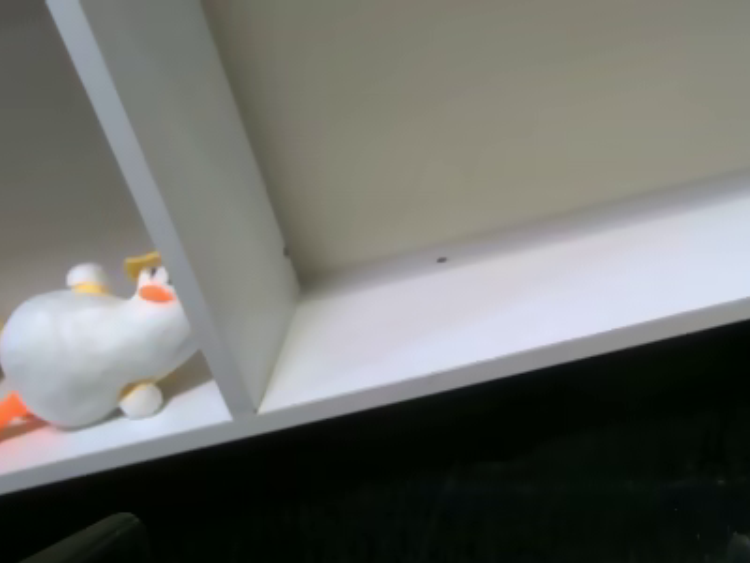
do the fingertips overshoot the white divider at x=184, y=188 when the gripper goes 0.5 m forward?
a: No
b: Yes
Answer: b
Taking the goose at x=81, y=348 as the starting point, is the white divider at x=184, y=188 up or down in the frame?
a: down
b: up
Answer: b
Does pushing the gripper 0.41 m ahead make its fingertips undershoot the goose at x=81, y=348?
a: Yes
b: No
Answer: b
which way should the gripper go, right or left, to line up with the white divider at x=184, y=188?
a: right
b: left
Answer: b
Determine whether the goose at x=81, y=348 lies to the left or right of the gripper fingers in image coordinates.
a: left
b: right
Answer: a
